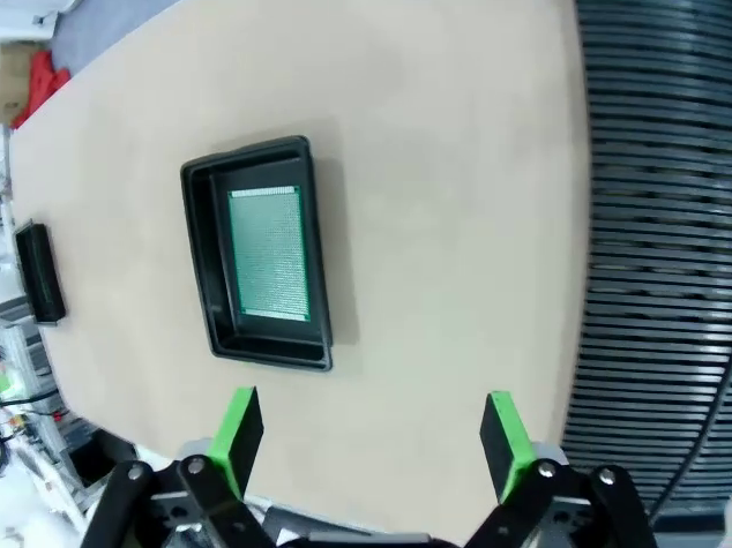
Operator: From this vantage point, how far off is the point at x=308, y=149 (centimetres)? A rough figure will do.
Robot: 29 centimetres
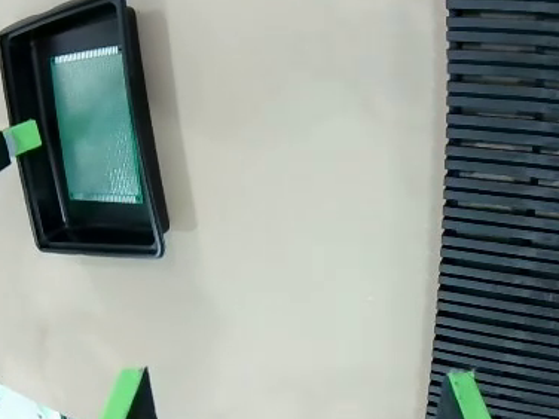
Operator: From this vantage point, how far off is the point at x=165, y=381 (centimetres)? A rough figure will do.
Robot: 45 centimetres
